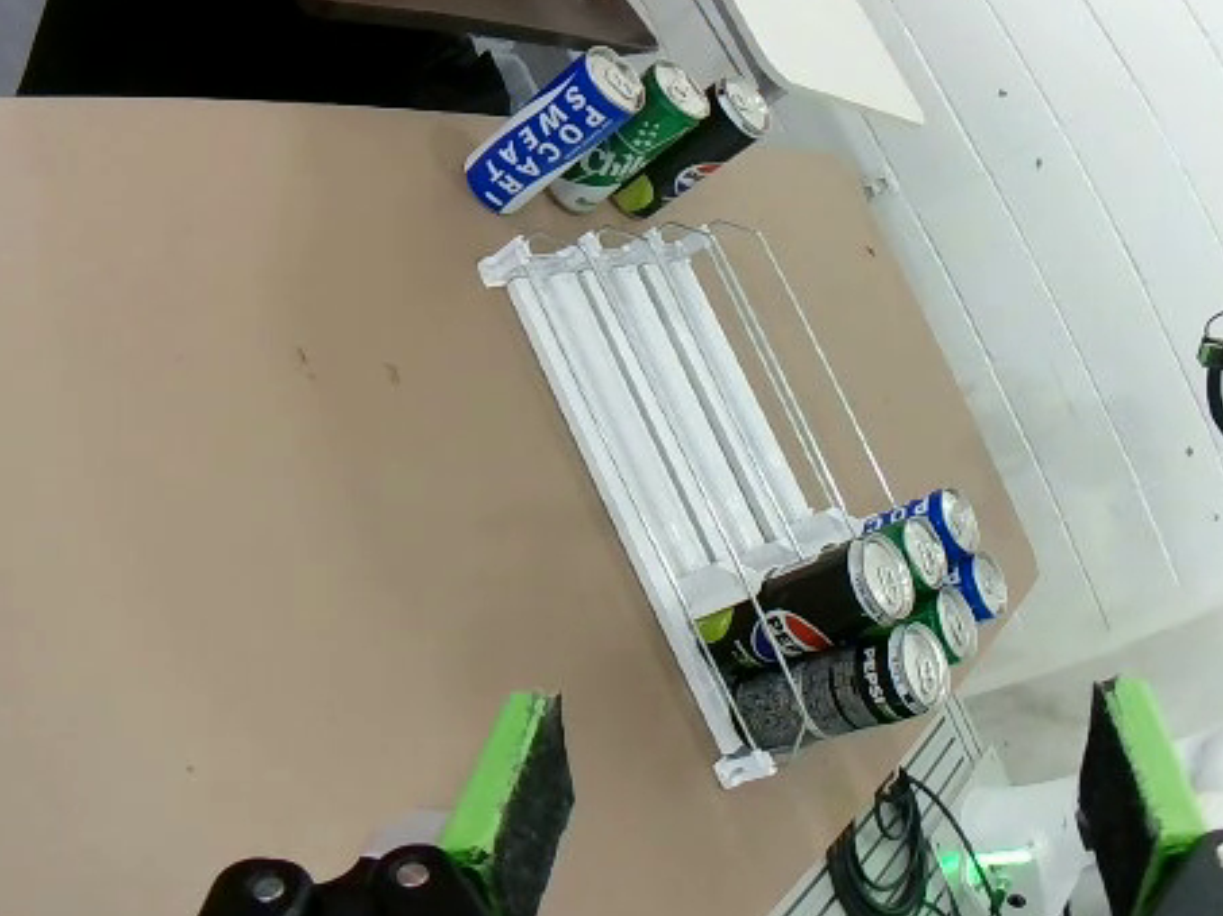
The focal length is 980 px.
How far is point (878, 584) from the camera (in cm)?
55.1
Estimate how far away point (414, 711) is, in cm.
46.3
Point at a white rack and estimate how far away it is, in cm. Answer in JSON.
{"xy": [703, 493], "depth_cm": 69.8}
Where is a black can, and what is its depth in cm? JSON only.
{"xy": [854, 593], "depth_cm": 54.3}
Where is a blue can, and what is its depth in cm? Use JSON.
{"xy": [595, 95], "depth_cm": 60.0}
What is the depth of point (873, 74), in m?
1.48
